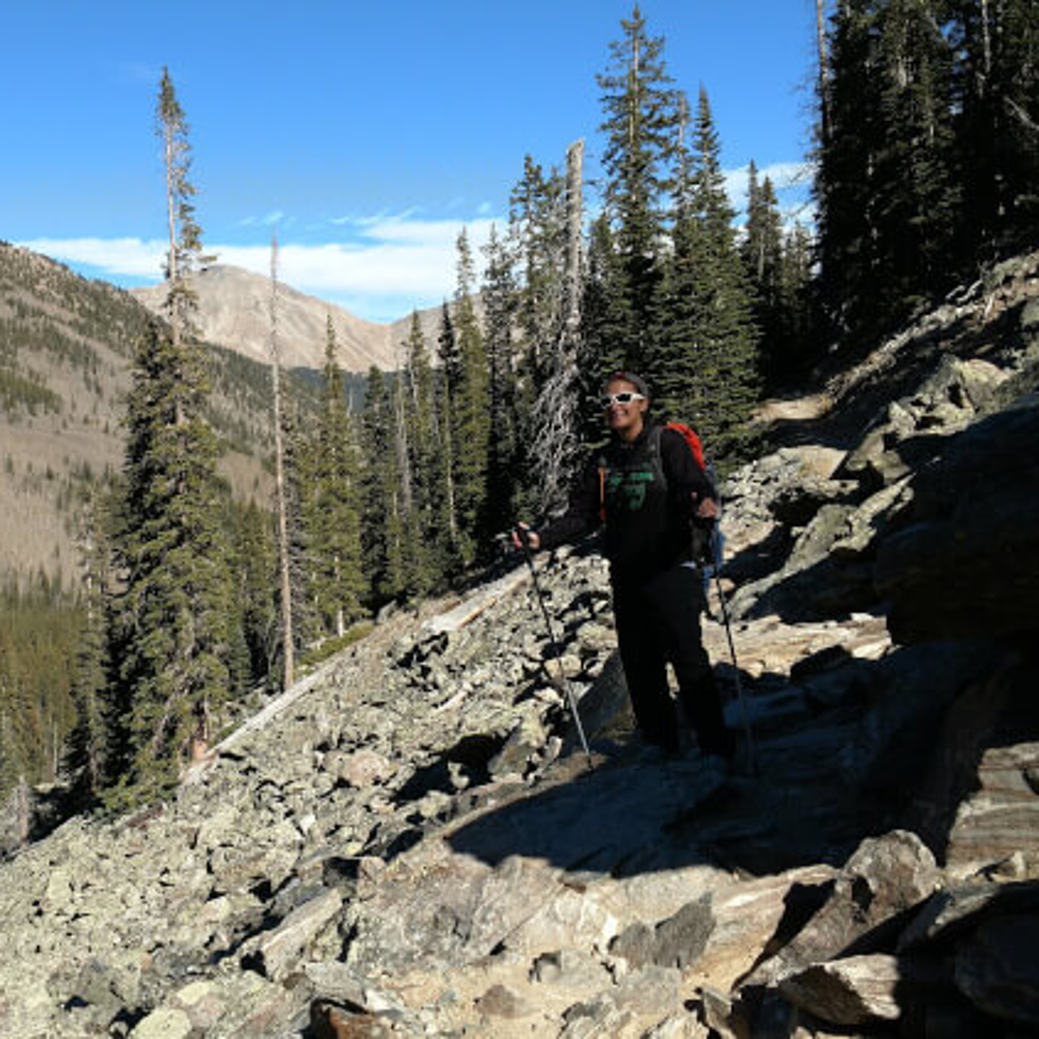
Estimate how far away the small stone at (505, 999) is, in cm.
548.0
